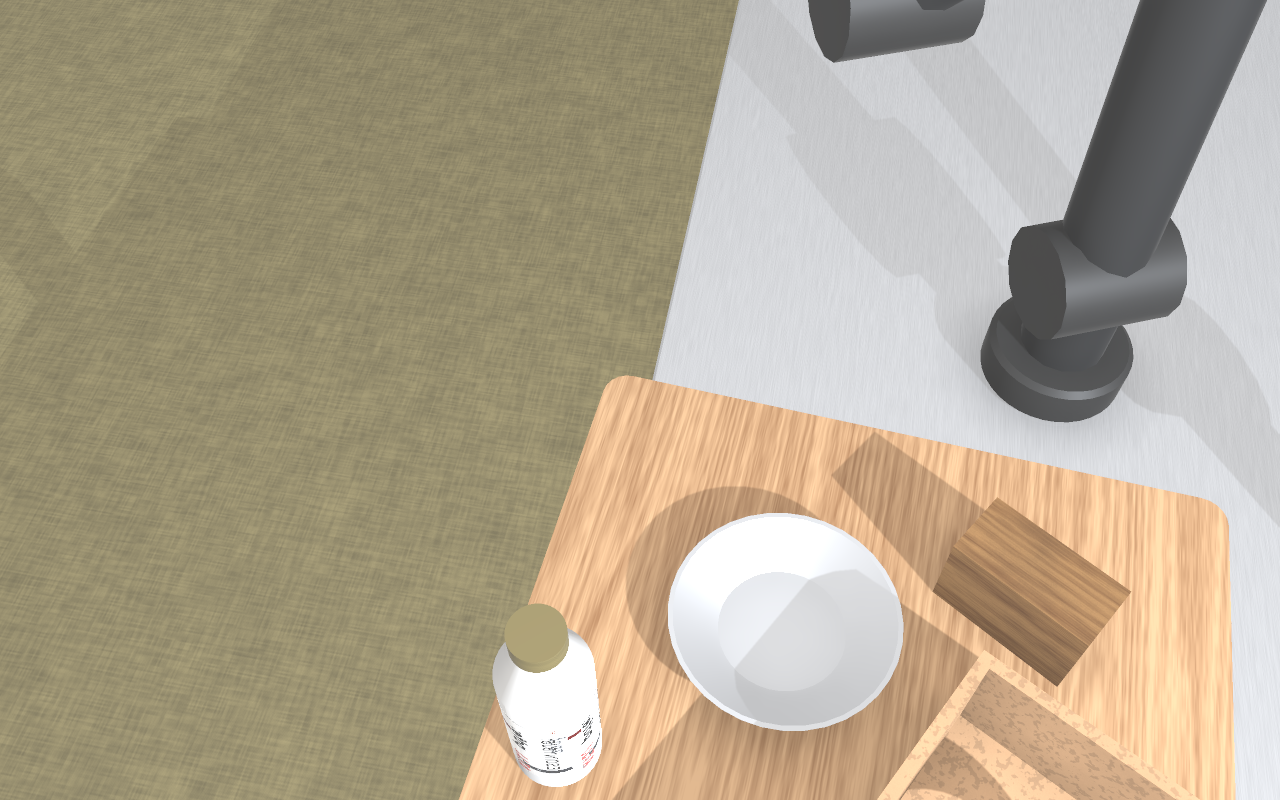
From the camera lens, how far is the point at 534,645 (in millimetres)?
543

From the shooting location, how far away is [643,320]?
191.4 cm

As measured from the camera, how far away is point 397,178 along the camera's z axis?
2.109 meters

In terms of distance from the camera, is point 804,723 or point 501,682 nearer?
point 501,682

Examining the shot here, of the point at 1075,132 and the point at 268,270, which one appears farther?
the point at 268,270

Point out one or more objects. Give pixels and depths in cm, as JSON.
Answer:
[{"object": "bottle", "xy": [548, 697], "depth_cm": 56.3}, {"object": "plate", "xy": [785, 621], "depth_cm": 71.5}]

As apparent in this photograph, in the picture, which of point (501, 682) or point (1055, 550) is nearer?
point (501, 682)

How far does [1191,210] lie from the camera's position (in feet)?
3.015

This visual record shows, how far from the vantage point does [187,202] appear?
6.817ft

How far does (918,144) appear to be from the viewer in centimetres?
96.5

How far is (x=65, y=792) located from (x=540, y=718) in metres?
1.187

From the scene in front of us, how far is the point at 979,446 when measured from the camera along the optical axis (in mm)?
792

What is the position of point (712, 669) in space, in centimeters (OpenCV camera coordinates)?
(4.3, 16.1, 68.8)

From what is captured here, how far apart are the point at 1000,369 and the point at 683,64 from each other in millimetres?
1632

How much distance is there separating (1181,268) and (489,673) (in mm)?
1104

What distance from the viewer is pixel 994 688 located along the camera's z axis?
63.2 cm

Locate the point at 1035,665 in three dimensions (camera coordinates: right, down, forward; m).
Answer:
(0.239, 0.160, 0.696)

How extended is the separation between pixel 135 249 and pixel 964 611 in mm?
1735
